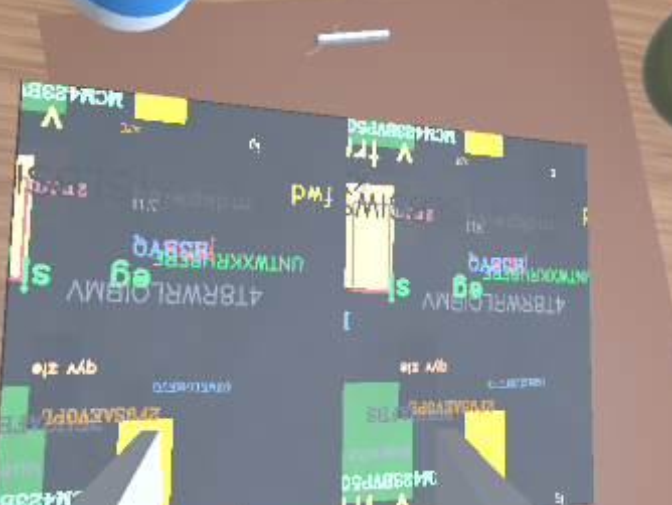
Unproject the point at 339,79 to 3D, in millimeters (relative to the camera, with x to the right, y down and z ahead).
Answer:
(1, -71, 301)

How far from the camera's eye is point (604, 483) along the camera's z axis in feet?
1.122

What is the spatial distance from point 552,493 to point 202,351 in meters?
0.149

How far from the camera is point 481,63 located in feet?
1.081

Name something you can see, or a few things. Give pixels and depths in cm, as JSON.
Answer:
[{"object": "box", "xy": [284, 312], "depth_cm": 25.7}]

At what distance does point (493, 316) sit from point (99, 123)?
16.2 centimetres

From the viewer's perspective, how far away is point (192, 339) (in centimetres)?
24.4

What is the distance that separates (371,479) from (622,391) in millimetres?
144

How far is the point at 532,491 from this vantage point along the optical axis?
293 millimetres

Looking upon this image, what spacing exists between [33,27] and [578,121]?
0.239 meters

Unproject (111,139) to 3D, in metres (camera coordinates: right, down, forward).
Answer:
(-0.073, -0.037, 0.236)

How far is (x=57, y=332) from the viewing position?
0.745 feet

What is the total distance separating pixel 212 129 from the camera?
25.0 centimetres

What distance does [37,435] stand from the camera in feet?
0.733

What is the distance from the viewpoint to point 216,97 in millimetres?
280
